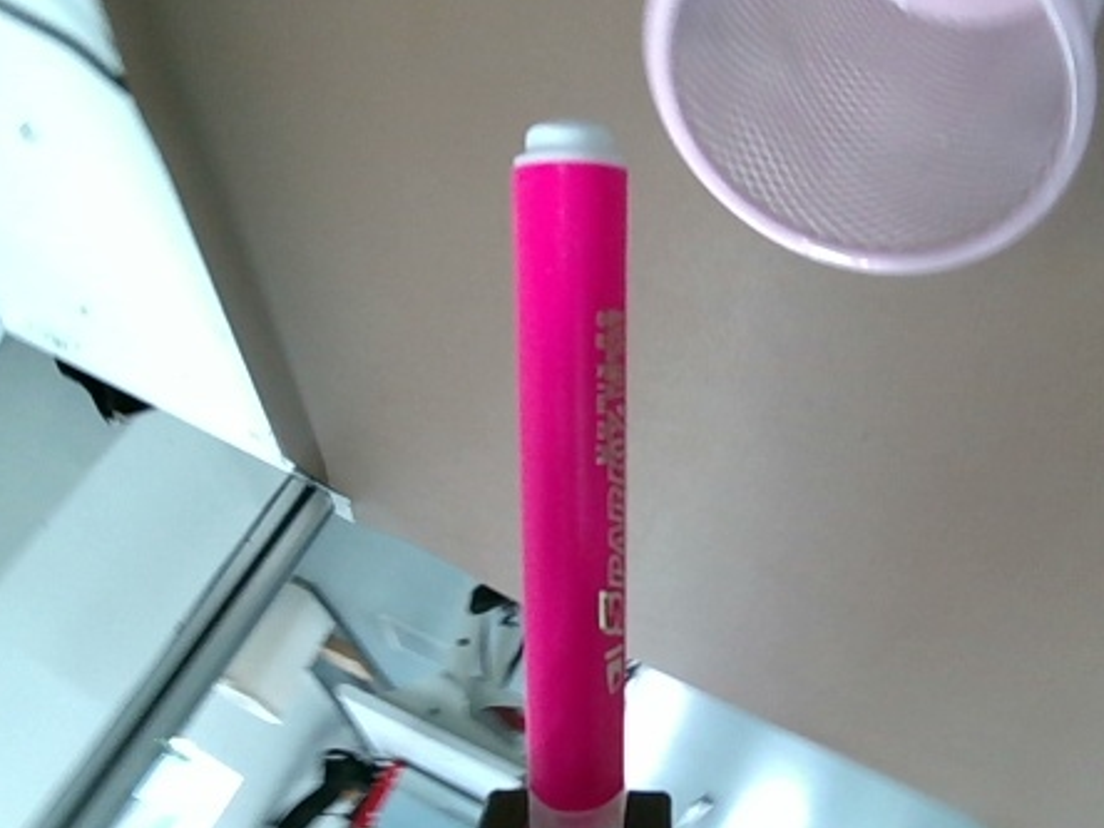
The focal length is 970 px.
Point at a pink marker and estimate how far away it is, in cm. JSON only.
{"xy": [570, 180], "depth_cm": 11.6}
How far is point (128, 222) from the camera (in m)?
0.563
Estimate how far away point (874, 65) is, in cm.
22.8
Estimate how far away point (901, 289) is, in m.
0.341
